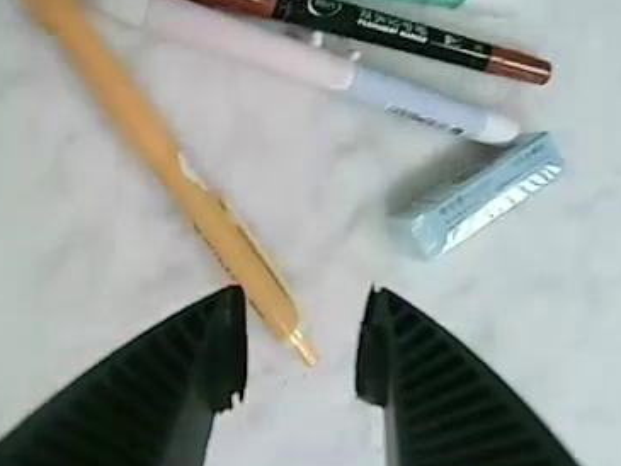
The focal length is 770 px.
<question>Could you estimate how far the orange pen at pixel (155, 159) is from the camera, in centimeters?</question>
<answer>22.7 centimeters</answer>
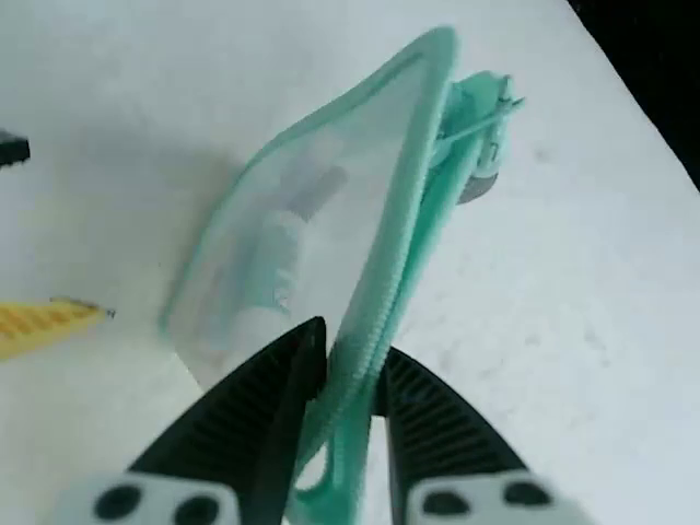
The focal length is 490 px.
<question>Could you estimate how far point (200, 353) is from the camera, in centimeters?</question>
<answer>25.2 centimeters</answer>
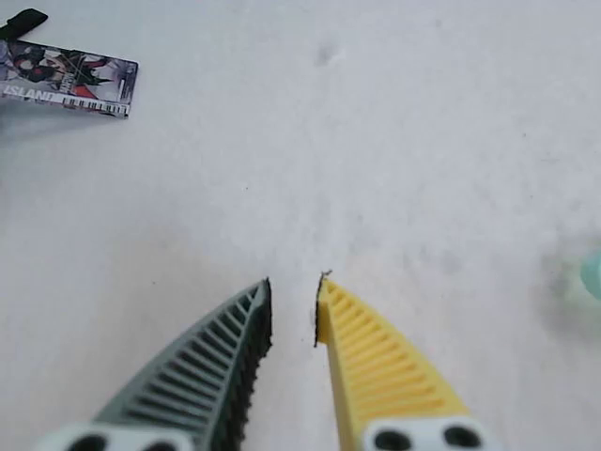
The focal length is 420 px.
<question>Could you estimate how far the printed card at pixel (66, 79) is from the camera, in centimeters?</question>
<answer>27.1 centimeters</answer>
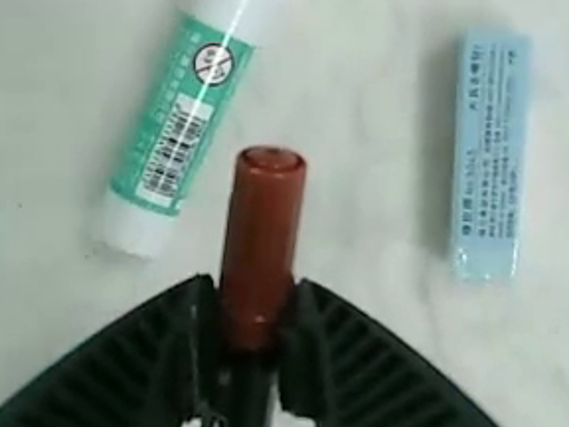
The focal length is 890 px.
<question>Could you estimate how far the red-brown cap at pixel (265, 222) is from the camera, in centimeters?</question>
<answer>12.9 centimeters</answer>
